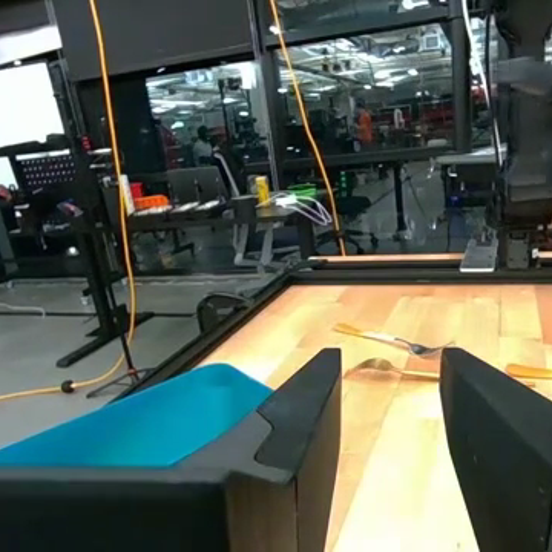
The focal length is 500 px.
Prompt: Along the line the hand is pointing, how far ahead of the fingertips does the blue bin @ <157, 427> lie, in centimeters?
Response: 25.8 cm.

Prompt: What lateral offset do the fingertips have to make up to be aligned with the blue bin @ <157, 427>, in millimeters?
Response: Left 170 mm.

